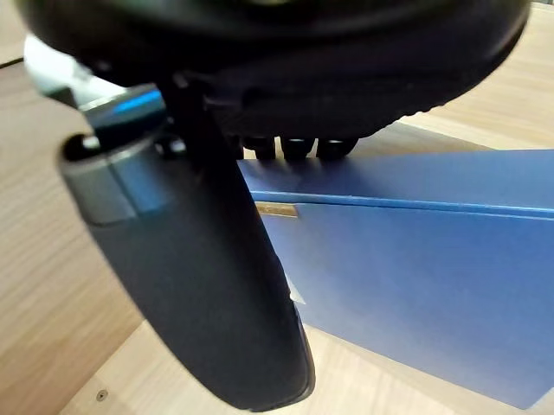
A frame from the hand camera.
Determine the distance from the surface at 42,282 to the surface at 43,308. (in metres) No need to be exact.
0.03 m

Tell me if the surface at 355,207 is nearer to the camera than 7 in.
yep

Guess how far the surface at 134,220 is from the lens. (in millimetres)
42 mm

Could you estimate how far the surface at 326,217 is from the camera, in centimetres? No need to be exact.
12 cm

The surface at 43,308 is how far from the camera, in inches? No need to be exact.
11 in

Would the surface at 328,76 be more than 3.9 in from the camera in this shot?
nope

